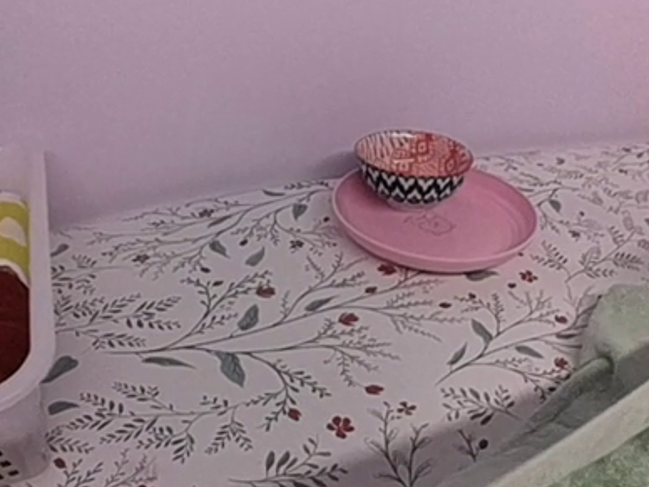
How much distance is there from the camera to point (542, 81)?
2.283 ft

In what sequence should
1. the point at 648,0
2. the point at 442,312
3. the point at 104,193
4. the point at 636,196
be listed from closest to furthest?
1. the point at 442,312
2. the point at 104,193
3. the point at 636,196
4. the point at 648,0

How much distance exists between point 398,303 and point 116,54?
13.67 inches

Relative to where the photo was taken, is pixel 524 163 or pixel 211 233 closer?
pixel 211 233

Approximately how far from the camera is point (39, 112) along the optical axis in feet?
1.629

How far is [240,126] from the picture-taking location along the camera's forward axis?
58.6 cm

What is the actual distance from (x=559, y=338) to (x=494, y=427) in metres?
0.111

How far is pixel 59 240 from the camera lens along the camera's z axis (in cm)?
52.7

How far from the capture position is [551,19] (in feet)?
2.133

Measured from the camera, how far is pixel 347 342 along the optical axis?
412 mm

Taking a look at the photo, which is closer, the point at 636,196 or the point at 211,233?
the point at 211,233

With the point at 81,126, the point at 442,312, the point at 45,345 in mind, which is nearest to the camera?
the point at 45,345

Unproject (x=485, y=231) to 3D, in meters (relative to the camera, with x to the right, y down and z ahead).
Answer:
(0.155, -0.012, 0.536)

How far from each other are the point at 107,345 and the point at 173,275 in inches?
3.77

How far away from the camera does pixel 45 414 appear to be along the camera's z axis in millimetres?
346

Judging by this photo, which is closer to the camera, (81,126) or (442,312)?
(442,312)

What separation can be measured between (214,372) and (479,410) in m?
0.182

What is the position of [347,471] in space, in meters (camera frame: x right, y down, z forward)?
(0.012, 0.133, 0.316)

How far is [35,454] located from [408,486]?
0.219 metres

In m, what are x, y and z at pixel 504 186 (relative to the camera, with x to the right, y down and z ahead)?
(0.187, -0.061, 0.575)

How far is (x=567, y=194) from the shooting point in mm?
623

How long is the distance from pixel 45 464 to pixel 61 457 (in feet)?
0.042

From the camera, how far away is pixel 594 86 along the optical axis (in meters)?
0.733
